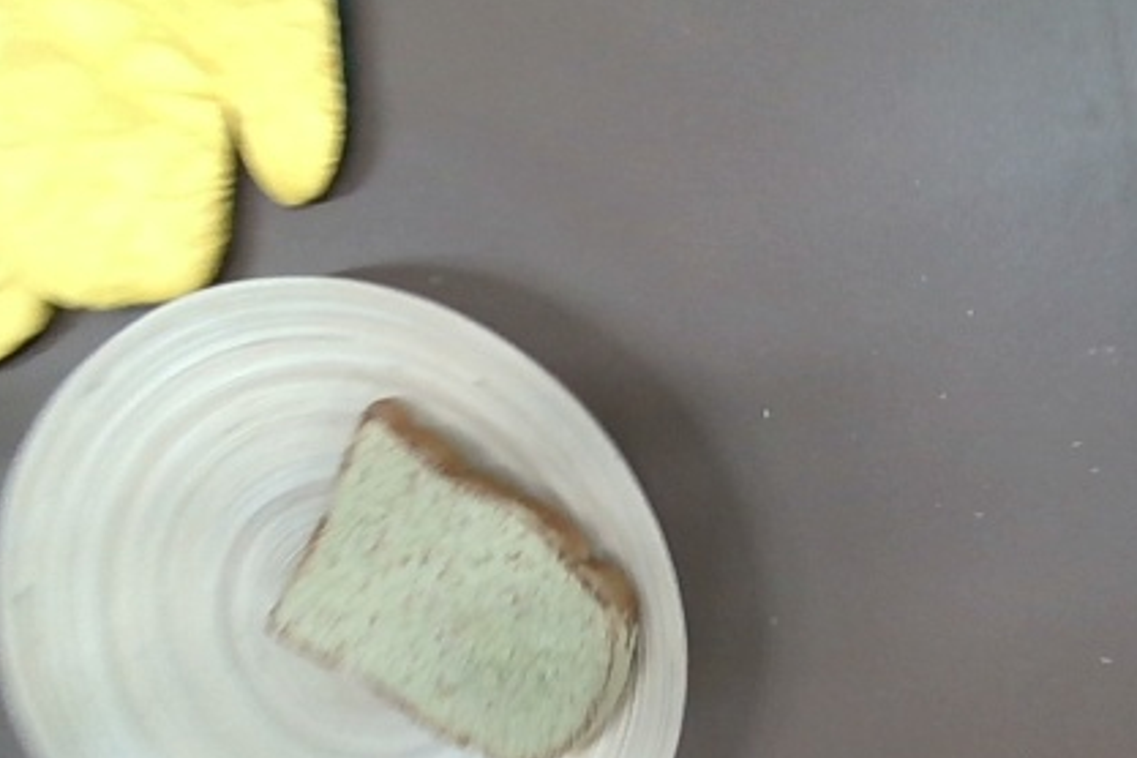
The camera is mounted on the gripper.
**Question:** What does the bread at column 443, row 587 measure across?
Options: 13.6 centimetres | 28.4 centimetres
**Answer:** 13.6 centimetres

